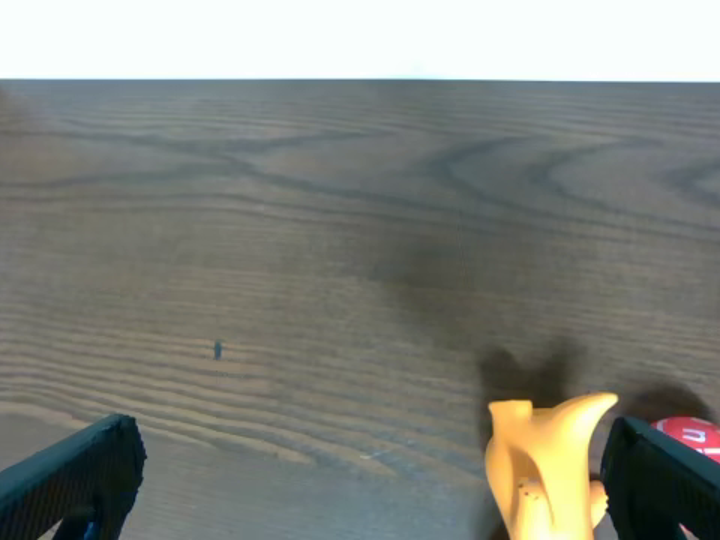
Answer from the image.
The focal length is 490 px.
[request] Could you estimate how far the surface at column 120, row 480 is from the camera?
[reply] Around 92 millimetres
[request] Could you estimate how far the surface at column 285, row 303 is from the camera?
[reply] Around 399 millimetres
[request] Could you estimate how far the surface at column 395, row 401 is from the camera?
[reply] Around 356 millimetres
[request] Could you estimate how far the surface at column 387, row 308 is from the camera?
[reply] Around 384 millimetres
[request] Could you estimate how far the surface at column 422, row 329 is from the camera?
[reply] Around 373 millimetres
[request] Could you estimate how far the surface at column 230, row 360 is from the camera?
[reply] Around 387 millimetres
[request] How far does the camera sit from the surface at column 225, row 224?
[reply] Around 437 millimetres
